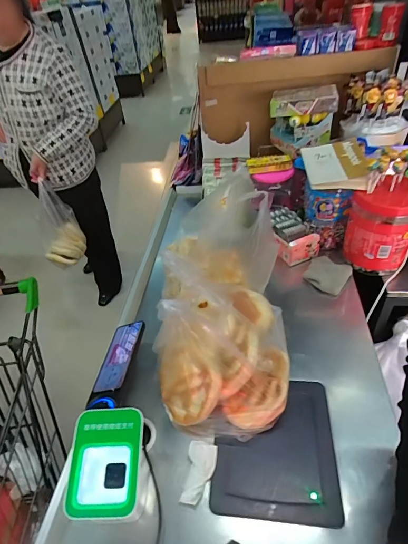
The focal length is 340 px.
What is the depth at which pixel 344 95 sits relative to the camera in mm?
901

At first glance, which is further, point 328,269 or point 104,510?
point 328,269

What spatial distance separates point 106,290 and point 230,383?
1731mm

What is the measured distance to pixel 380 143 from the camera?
92.4 cm

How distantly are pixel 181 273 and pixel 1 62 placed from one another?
47.35 inches

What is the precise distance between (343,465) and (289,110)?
0.804m

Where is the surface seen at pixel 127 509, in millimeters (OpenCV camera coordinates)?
(-106, 328, 473)

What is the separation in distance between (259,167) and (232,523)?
808mm

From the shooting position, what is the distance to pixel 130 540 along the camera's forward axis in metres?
0.525

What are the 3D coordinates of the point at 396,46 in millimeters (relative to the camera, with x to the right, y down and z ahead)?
(501, -587, 890)

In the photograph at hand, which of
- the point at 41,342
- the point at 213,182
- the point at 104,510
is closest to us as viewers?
the point at 104,510

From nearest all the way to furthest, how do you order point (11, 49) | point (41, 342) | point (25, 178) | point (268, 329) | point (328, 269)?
point (268, 329), point (328, 269), point (11, 49), point (25, 178), point (41, 342)

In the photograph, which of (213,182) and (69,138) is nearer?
(213,182)

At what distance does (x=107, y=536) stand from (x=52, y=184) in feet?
4.390

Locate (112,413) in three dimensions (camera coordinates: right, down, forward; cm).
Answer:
(-14.4, 22.2, 53.8)

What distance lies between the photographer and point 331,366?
2.225 feet

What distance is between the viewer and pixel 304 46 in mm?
886

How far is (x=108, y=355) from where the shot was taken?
0.700 meters

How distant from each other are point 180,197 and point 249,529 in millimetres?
975

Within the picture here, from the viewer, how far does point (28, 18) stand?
1180mm

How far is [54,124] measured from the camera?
135.7cm

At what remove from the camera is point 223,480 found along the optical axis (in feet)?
1.790

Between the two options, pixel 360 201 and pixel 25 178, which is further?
pixel 25 178
